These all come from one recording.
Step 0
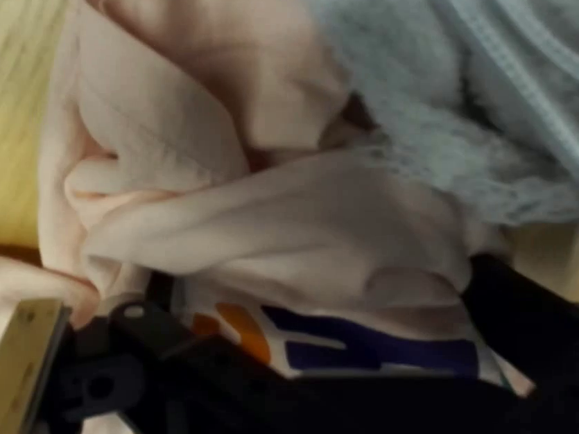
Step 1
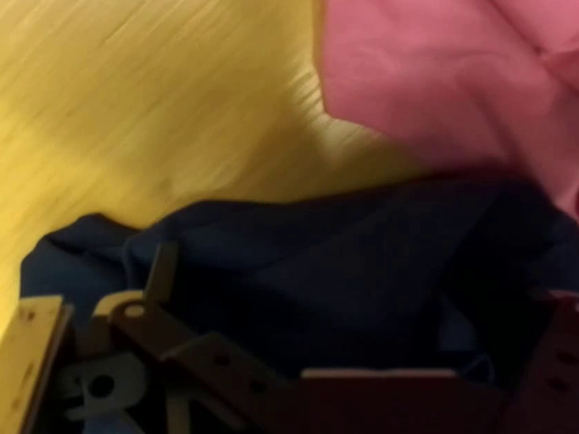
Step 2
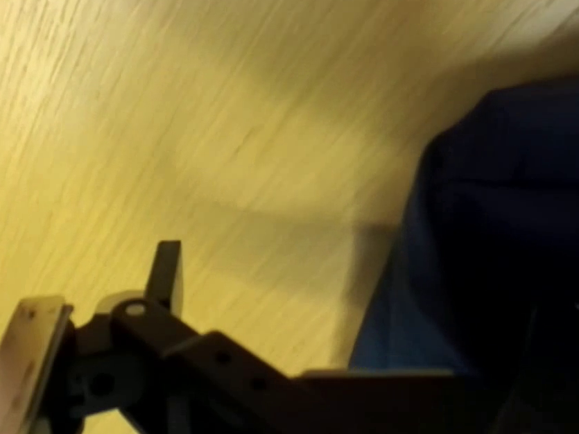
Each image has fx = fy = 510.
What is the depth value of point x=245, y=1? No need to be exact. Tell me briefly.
Estimated at 16 centimeters.
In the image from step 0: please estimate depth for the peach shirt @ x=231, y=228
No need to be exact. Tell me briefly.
The camera is 13 centimeters from the peach shirt @ x=231, y=228.
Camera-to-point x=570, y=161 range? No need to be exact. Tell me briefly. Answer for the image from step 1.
Looks like 16 centimeters.
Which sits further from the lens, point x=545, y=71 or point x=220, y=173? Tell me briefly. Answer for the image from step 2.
That would be point x=220, y=173.
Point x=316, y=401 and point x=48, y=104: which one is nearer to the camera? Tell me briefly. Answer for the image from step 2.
Point x=316, y=401 sits closer.
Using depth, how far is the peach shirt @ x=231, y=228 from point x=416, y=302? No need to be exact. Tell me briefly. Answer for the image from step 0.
Around 5 centimeters.
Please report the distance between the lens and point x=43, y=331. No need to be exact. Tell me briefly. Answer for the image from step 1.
About 10 centimeters.
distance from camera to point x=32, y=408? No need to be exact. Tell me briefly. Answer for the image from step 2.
Point x=32, y=408 sits about 8 centimeters away.
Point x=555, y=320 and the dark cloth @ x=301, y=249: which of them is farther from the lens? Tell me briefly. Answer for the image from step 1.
The dark cloth @ x=301, y=249, it's more distant.
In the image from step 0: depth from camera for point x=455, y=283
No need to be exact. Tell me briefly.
Roughly 14 centimeters.
